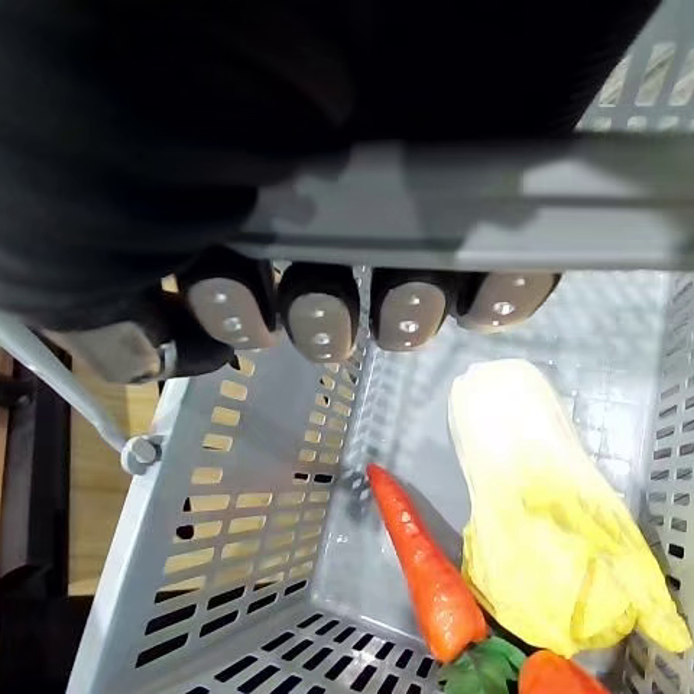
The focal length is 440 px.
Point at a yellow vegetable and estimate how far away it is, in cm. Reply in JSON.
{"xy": [561, 567], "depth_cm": 22.6}
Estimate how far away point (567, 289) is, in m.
0.312
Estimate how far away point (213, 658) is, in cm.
22.9
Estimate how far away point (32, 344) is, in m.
0.148
